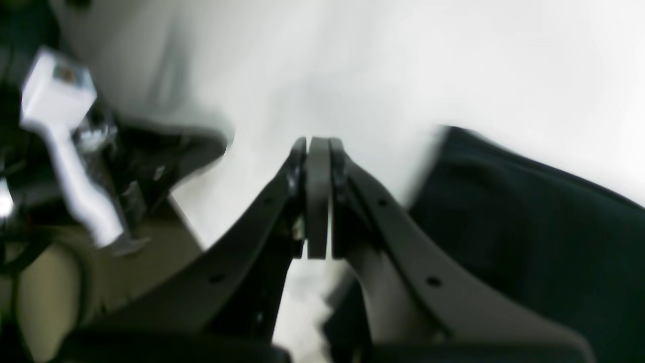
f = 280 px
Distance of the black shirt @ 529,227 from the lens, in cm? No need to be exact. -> 18 centimeters
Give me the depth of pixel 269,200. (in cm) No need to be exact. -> 9 centimeters
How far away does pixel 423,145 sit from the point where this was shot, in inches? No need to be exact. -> 8 inches
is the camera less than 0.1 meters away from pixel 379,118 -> nope
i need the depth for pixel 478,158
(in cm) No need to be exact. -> 19 centimeters
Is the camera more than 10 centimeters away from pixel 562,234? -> yep
